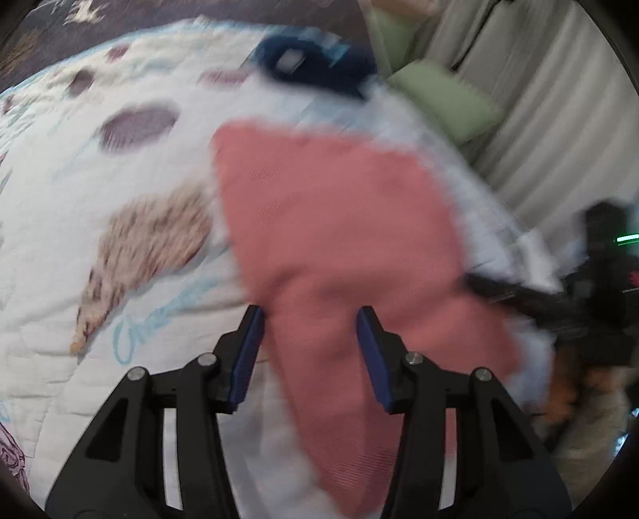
- the dark blue garment at (x=315, y=64) vs the surface at (x=192, y=133) depth delta: 10 cm
- measured depth of the surface at (x=214, y=307): 12 cm
